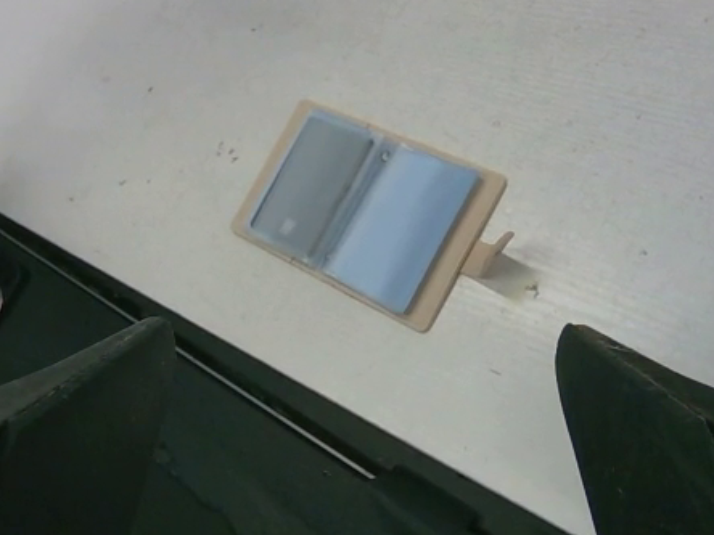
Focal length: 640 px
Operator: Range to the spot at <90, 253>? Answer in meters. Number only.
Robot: 0.483
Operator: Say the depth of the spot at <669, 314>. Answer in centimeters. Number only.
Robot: 31.7
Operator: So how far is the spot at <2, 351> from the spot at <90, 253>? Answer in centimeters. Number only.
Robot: 10.3
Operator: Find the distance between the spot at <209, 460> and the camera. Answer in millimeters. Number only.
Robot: 398
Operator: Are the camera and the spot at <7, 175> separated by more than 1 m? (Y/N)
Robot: N
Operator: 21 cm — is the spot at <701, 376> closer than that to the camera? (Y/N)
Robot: N
